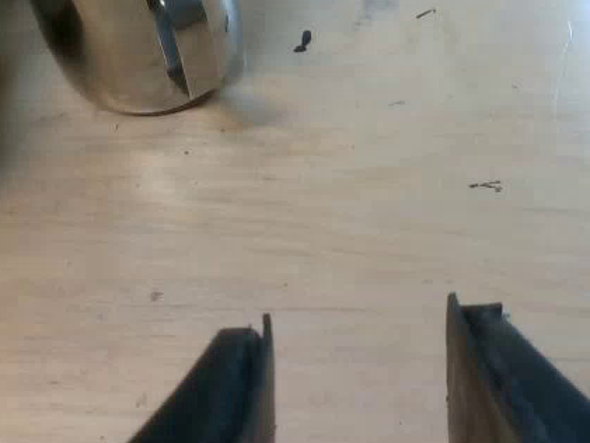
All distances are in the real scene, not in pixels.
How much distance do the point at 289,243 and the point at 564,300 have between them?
10.1 cm

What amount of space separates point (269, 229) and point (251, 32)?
0.332 ft

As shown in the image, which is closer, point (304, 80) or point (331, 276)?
point (331, 276)

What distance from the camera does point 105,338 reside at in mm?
305

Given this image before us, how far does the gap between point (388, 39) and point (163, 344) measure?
0.162 meters

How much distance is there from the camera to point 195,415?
0.097 meters

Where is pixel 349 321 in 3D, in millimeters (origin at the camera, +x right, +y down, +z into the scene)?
(19, 35, 300)

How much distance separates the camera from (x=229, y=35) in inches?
13.85

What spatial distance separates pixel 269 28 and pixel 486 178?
0.120m

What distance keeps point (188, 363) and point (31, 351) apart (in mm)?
55

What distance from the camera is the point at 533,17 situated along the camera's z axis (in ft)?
1.204

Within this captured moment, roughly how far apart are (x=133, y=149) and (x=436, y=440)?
165 mm

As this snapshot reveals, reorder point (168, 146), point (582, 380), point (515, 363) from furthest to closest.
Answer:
point (168, 146) → point (582, 380) → point (515, 363)

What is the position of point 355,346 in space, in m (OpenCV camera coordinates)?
(0.021, 0.043, 0.295)

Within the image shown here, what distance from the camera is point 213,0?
32.7 cm

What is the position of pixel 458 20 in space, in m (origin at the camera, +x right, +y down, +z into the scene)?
(0.072, -0.088, 0.369)

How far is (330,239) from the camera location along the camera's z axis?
31.8cm

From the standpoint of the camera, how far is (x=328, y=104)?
0.351 metres

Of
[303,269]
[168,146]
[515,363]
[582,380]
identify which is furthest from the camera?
[168,146]

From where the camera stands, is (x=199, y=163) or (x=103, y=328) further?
(x=199, y=163)

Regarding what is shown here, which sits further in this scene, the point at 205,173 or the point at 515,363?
the point at 205,173

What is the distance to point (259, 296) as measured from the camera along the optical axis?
1.011 feet

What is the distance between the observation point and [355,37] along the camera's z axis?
0.369 m
